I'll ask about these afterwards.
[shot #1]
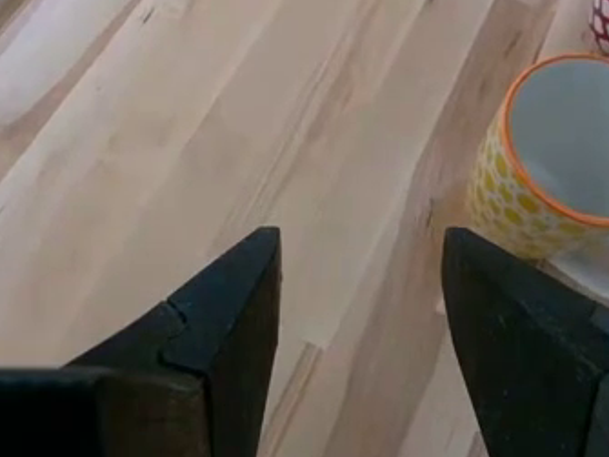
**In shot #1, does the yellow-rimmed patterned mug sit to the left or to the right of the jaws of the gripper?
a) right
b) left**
a) right

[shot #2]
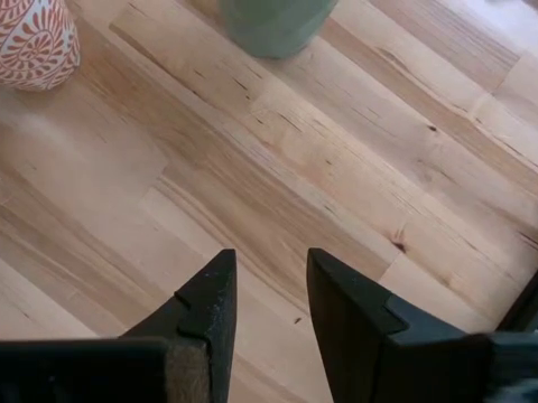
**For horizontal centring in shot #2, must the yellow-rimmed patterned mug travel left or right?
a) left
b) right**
b) right

